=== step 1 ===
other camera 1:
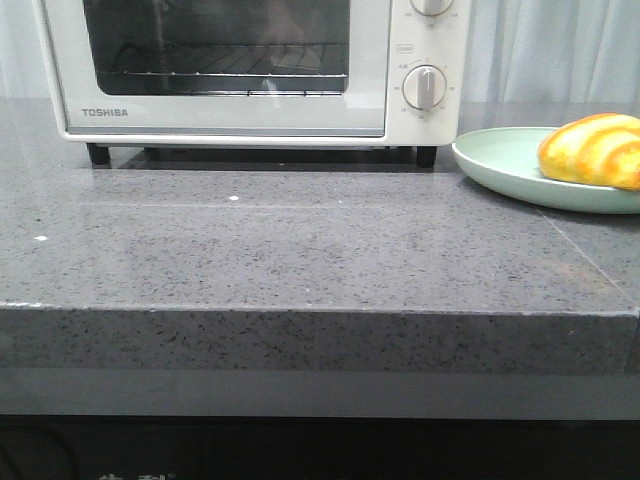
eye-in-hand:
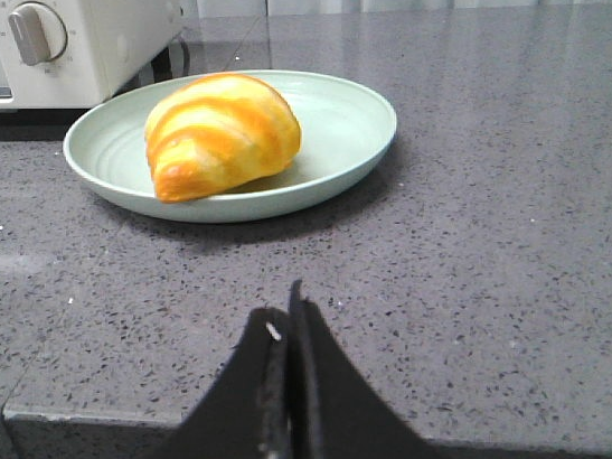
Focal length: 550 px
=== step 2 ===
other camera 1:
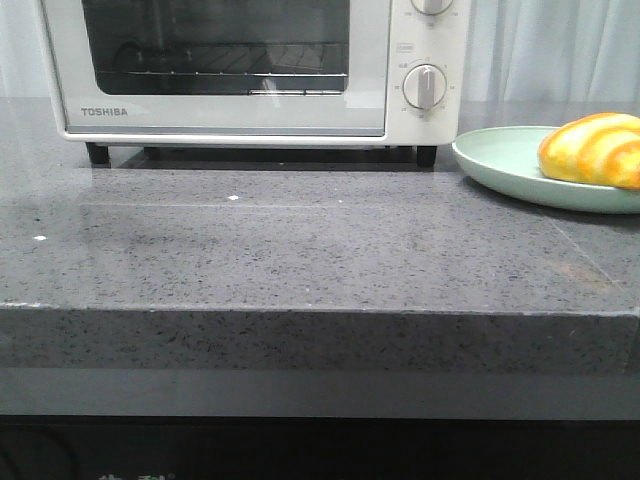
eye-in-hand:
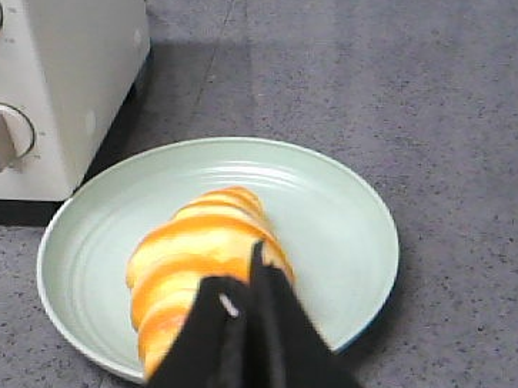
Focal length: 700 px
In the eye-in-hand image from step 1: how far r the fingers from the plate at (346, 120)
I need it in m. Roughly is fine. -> Roughly 0.27 meters.
